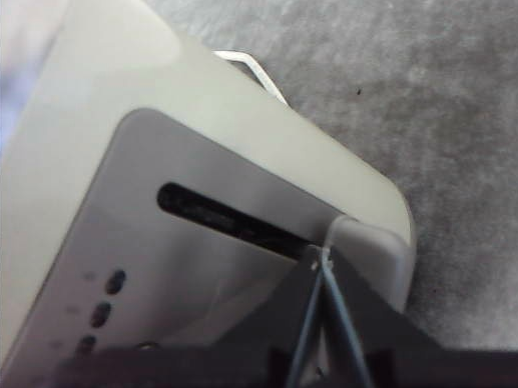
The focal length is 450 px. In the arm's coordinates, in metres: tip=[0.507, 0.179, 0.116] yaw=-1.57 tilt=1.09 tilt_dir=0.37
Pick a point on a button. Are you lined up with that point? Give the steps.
Button: at (371, 253)
Where the gripper would land, going straight down: (454, 351)
Gap right in the picture ~ -0.004 m
Gap up in the picture ~ 0.022 m
Picture right, in the arm's axes = (cos(yaw), sin(yaw)) = (cos(-1.57), sin(-1.57)) = (0.001, -1.000)
Picture up, in the arm's axes = (-sin(yaw), cos(yaw)) = (1.000, 0.001)
Move = gap right * picture right + gap up * picture up = -0.004 * (0.001, -1.000) + 0.022 * (1.000, 0.001) = (0.022, 0.004) m
New position = tip + move = (0.507, 0.179) + (0.022, 0.004) = (0.529, 0.183) m
Distance to move = sqrt(0.022**2 + 0.004**2) = 0.022 m
Lined up (within 0.02 m)? 0.022 >= 0.02, so no
